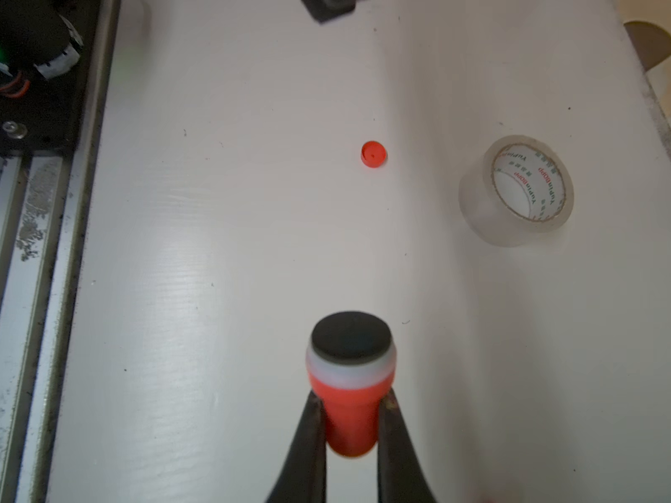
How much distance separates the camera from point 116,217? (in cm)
About 24.9 centimeters.

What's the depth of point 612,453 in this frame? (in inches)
About 9.7 inches.

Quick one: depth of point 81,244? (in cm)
About 24.2 centimeters.

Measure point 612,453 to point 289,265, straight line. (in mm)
About 335 millimeters.

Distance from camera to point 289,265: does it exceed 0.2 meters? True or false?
True.

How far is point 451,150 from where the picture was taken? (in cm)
About 30.2 centimeters.

